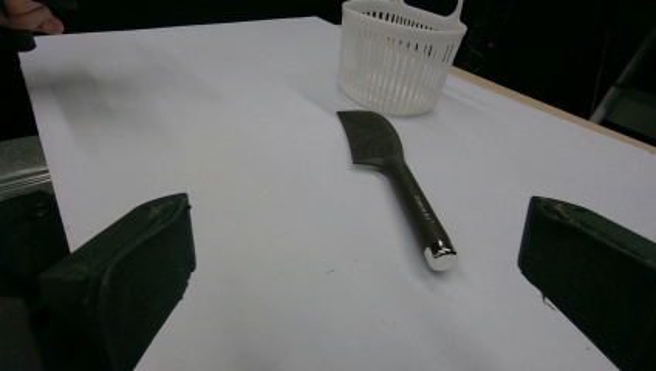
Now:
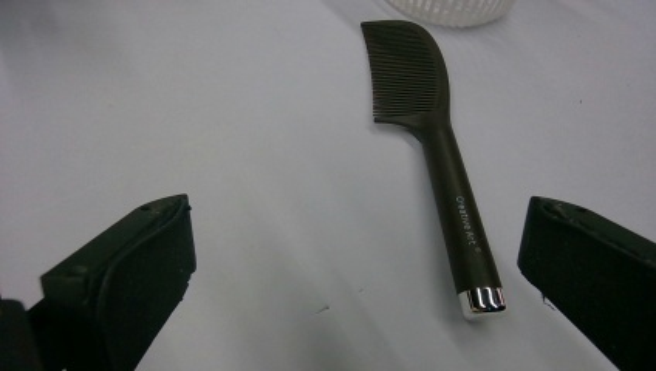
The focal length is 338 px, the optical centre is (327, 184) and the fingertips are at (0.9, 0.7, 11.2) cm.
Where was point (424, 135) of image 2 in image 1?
[389, 170]
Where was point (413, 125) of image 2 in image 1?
[380, 165]
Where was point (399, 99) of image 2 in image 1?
[368, 150]
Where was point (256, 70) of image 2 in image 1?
[262, 136]
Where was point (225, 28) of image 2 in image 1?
[237, 113]
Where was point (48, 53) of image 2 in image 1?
[104, 126]
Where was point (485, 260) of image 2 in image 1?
[436, 227]
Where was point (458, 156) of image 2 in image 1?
[413, 178]
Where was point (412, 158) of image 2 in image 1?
[382, 186]
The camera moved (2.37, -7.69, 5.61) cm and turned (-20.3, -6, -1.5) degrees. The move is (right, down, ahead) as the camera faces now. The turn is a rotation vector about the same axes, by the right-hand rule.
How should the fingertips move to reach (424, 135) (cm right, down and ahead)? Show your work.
Match in image 1: (389, 170)
Lens distortion: small
With the camera's turn undone = (389, 170) rotated by (20.3, 6, 1.5) degrees = (436, 43)
Shift in y = 43 - 135 = -92 px
Pixels from centre = 43 - 184 = -141 px
Depth = (focal length × move down - pixels from centre × move ahead) / shift = (338 × (-7.69) - (-141) × 5.61) / (-92) = (-2599.22 - (-791.01)) / (-92) = -1808.21 / (-92) = 19.7 cm
Right of the camera = (x - centre x) × depth / focal length = (424 - 327) × 19.7 / 338 = 5.7 cm
Down from the camera = (y - centre y) × depth / focal length = (135 - 184) × 19.7 / 338 = -2.9 cm
Offset = (right, down, depth) - fingertips = (5.7, -2.9, 19.7) - (0.9, 0.7, 11.2) = (4.8, -3.6, 8.5) cm
Would the fingertips close on that exact spot? no
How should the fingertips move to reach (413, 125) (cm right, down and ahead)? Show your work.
Match in image 1: (380, 165)
Lens distortion: small
With the camera's turn undone = (380, 165) rotated by (20.3, 6, 1.5) degrees = (426, 37)
Shift in y = 37 - 125 = -88 px
Pixels from centre = 37 - 184 = -147 px
Depth = (focal length × move down - pixels from centre × move ahead) / shift = (338 × (-7.69) - (-147) × 5.61) / (-88) = (-2599.22 - (-824.67)) / (-88) = -1774.55 / (-88) = 20.2 cm
Right of the camera = (x - centre x) × depth / focal length = (413 - 327) × 20.2 / 338 = 5.1 cm
Down from the camera = (y - centre y) × depth / focal length = (125 - 184) × 20.2 / 338 = -3.5 cm
Offset = (right, down, depth) - fingertips = (5.1, -3.5, 20.2) - (0.9, 0.7, 11.2) = (4.2, -4.2, 9.0) cm
Would the fingertips close on that exact spot? no
